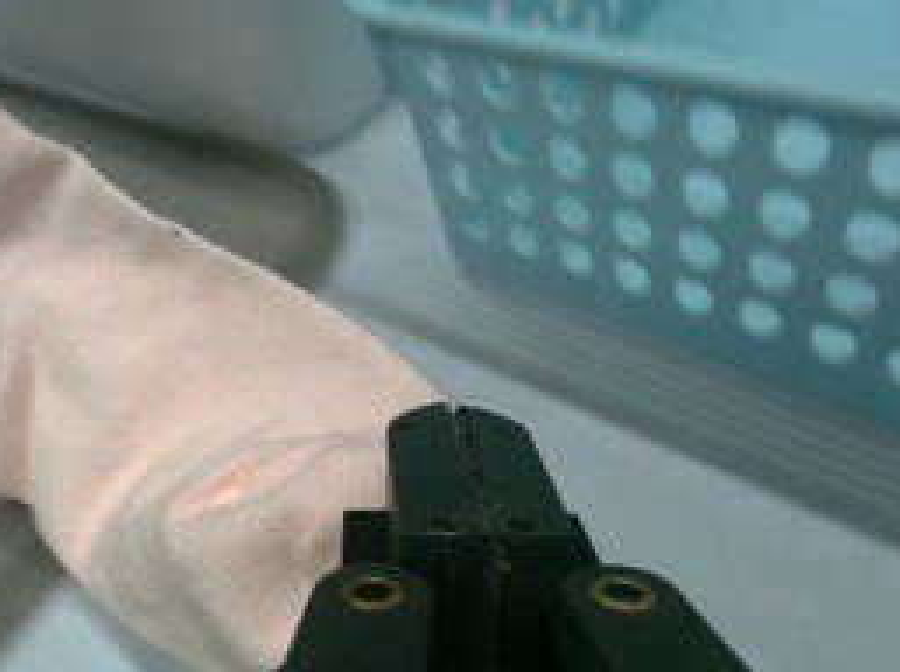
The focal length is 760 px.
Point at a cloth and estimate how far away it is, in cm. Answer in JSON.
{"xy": [124, 386], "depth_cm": 16.8}
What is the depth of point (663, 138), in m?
0.142
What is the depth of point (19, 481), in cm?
19.3
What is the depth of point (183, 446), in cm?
16.0
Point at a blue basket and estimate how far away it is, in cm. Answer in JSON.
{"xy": [873, 250], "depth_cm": 13.3}
